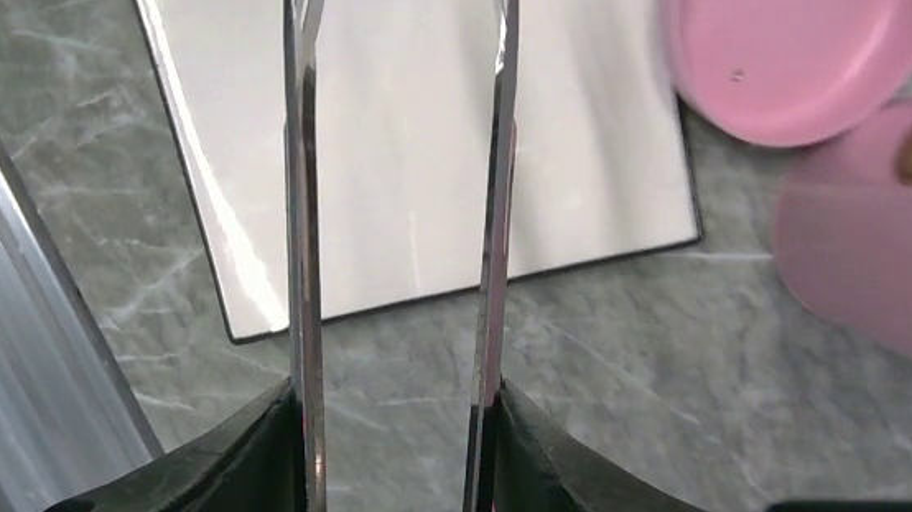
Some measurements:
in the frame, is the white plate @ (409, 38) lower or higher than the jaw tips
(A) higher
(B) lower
(A)
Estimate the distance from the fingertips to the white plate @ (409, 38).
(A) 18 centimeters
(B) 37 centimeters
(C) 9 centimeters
(A)
